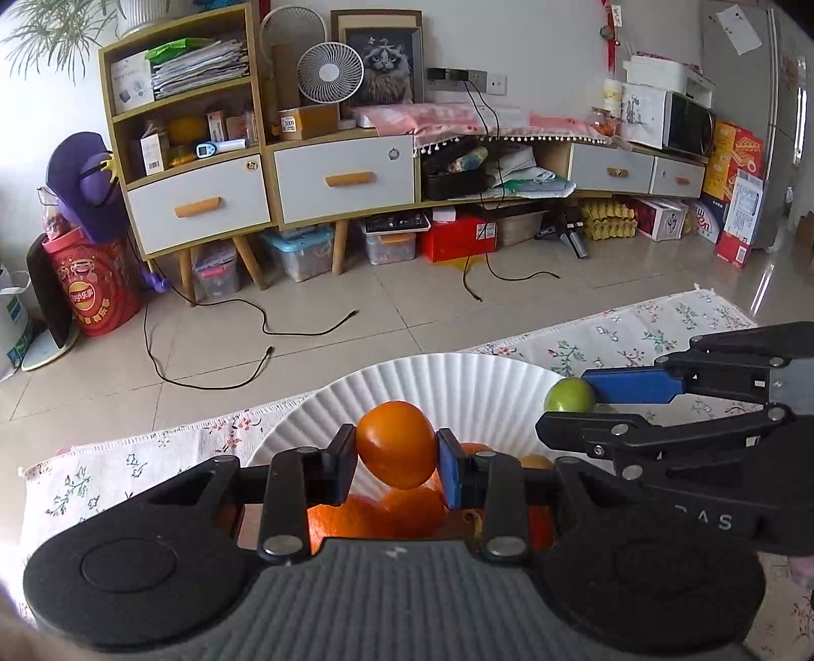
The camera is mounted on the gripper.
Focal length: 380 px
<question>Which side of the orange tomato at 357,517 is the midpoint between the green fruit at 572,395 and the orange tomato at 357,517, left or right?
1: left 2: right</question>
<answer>2</answer>
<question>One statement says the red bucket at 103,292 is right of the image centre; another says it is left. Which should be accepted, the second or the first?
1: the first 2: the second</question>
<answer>2</answer>
